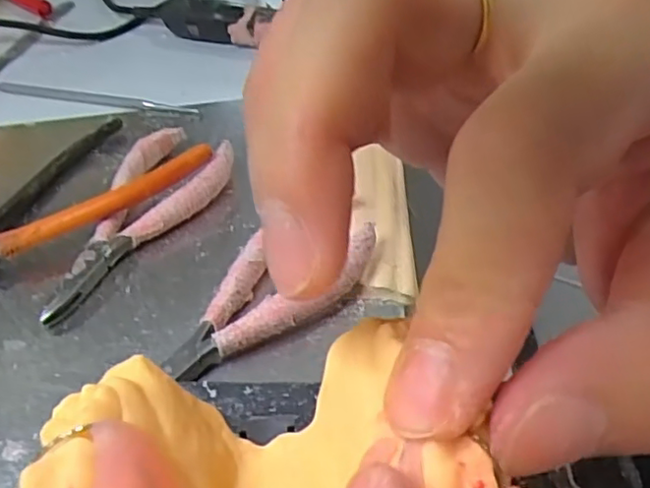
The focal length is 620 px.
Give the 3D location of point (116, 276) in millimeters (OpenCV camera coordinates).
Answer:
(-94, 15, 279)

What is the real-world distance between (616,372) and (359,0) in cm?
6.2

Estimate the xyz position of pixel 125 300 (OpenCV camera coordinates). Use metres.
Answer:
(-0.086, 0.024, 0.269)

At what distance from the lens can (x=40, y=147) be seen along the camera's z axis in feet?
1.216

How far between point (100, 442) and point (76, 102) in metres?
0.345

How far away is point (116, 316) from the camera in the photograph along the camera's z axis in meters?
0.262

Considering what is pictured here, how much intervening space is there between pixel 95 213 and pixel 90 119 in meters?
0.112

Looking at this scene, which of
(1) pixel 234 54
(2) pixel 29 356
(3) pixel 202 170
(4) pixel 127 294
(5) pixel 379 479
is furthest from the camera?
(1) pixel 234 54

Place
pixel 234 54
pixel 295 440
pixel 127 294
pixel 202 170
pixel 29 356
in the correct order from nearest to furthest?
pixel 295 440
pixel 29 356
pixel 127 294
pixel 202 170
pixel 234 54

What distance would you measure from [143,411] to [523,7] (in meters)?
0.092

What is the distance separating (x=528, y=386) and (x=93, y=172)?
294mm

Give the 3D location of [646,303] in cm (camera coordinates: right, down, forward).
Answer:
(5.0, 0.9, 9.6)

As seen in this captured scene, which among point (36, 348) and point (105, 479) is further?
point (36, 348)

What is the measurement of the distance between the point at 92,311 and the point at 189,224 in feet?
0.204

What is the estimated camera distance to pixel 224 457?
0.104 metres

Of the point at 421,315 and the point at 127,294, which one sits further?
the point at 127,294

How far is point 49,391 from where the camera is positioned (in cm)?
23.5

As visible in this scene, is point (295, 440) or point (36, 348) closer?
point (295, 440)

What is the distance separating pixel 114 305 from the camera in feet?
0.878

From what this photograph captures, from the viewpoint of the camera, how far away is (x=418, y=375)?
8.8 cm

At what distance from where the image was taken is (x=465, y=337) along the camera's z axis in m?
0.086

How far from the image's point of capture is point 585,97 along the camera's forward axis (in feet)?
0.290

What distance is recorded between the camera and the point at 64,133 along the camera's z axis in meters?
0.372
